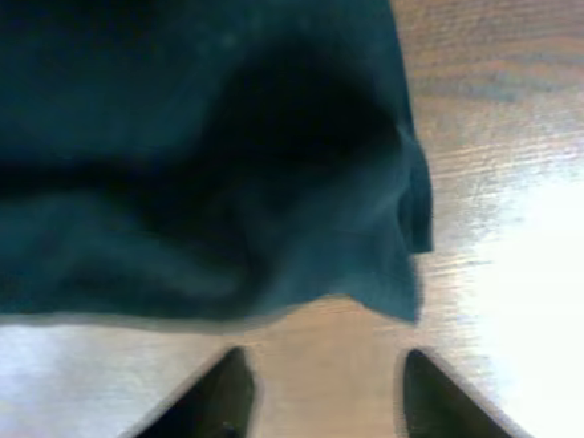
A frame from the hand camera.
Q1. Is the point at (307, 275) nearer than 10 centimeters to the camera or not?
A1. No.

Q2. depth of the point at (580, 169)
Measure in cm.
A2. Around 17.6 centimeters.

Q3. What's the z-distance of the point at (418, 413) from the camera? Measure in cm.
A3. Around 7.6 centimeters.

